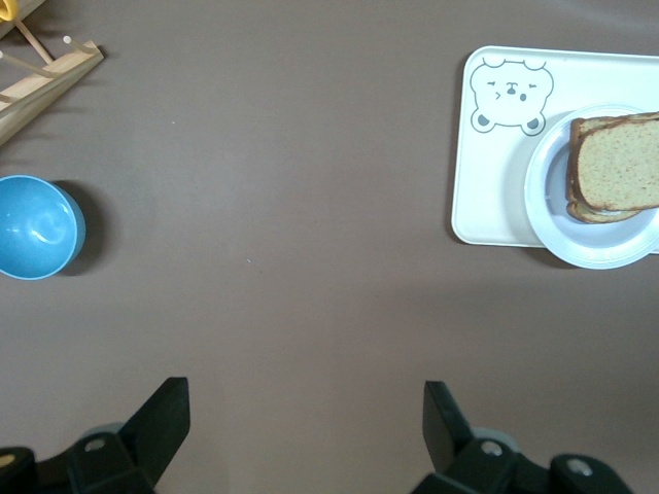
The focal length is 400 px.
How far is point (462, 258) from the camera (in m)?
0.57
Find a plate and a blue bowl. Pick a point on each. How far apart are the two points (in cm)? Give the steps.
Plate: at (589, 246), depth ≈ 56.5 cm
Blue bowl: at (42, 221), depth ≈ 54.6 cm
Offset in the image plane ≈ 76.8 cm
Depth offset = 56.5 - 54.6 = 1.9 cm
Distance = sqrt(offset in the image plane^2 + depth offset^2) = sqrt(76.8^2 + 1.9^2) = 76.8 cm
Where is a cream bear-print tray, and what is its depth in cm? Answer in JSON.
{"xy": [518, 90], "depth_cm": 54.4}
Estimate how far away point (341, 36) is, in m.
0.54
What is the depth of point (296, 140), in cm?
55.1
